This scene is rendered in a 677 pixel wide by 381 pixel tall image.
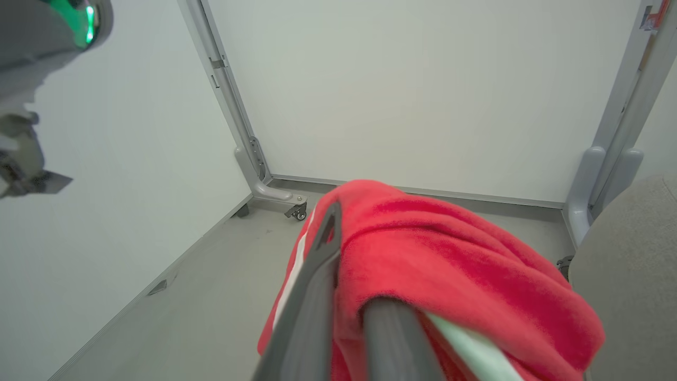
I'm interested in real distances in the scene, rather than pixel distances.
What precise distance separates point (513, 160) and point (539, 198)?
0.13 meters

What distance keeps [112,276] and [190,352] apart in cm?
24.2

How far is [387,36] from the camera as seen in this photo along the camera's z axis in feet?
1.91

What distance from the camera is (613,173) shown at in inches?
21.13

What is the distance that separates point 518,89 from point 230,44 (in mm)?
759

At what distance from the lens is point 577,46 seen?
0.46m

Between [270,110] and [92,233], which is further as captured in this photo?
[270,110]

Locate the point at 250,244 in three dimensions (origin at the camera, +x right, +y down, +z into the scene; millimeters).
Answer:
(-275, 175, 812)

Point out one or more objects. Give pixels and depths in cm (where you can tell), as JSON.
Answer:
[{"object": "partitions", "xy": [397, 79], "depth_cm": 62.7}, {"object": "clothing", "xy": [449, 254]}]

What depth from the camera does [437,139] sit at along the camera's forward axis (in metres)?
0.67

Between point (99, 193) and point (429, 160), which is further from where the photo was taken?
point (429, 160)

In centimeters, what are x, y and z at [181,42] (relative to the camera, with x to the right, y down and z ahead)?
(-38.7, -36.1, 62.3)

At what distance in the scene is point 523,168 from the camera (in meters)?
0.62

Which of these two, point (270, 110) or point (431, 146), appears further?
point (270, 110)

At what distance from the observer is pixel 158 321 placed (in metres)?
0.62

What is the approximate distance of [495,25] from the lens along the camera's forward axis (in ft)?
1.63

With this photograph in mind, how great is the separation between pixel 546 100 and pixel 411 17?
0.33 meters

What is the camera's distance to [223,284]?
700mm
